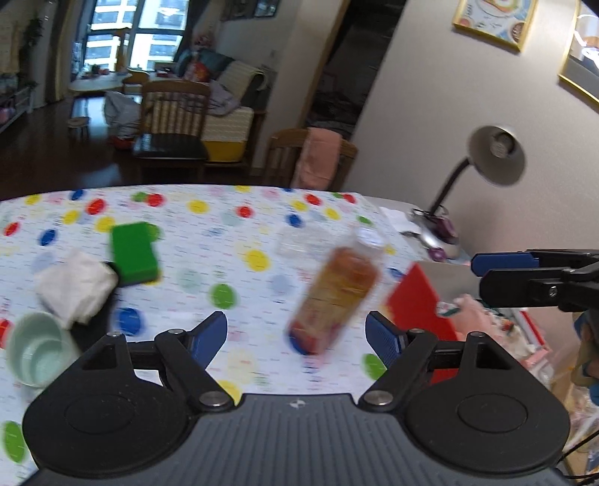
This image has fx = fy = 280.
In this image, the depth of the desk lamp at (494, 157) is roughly 18.2 inches.
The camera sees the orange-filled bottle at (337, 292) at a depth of 11.4 inches.
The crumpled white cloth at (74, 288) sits 9.9 inches from the camera.
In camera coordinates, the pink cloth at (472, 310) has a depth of 14.2 inches.
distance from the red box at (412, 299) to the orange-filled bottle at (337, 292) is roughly 7.1 inches
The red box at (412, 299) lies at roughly 15.8 inches from the camera.
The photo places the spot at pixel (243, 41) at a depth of 87.4 inches.
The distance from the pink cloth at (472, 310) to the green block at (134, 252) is 20.0 inches.
